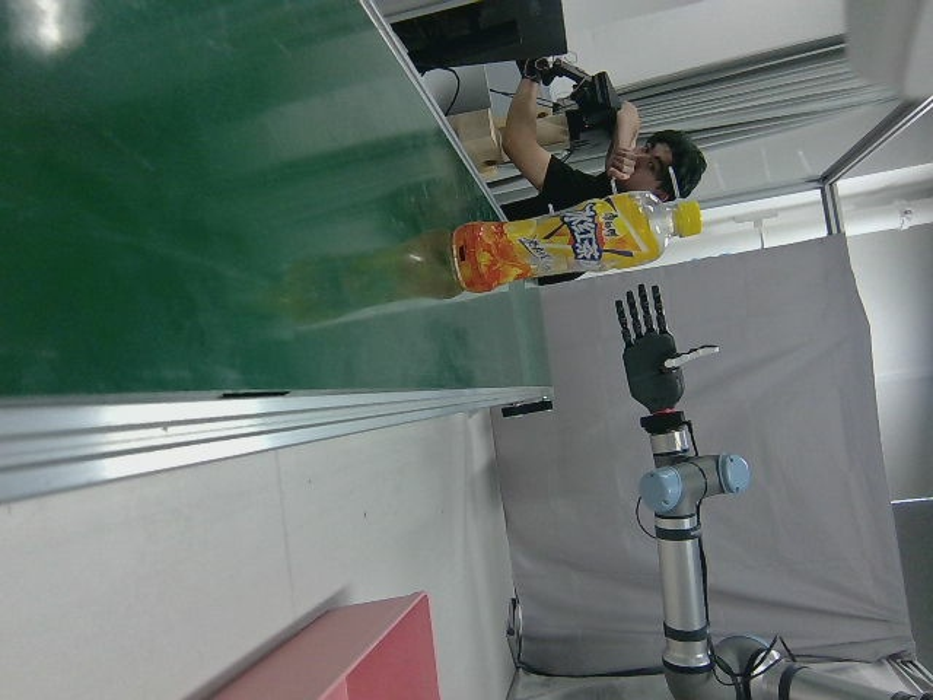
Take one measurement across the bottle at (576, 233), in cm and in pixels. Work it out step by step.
True span ≈ 5.9 cm
Endpoints: (572, 207), (582, 270)
Span in pixels = sqrt((582 - 572)^2 + (270 - 207)^2) = 64 px
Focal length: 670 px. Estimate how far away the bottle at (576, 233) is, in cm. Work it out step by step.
Distance = focal length * true span / span in pixels = 670 * 5.9 / 64 = 61.8 cm
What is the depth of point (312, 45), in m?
0.324
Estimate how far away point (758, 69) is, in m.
2.751
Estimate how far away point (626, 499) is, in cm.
172.9
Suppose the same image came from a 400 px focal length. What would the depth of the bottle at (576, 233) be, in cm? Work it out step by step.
Distance = focal length * true span / span in pixels = 400 * 5.9 / 64 = 36.9 cm
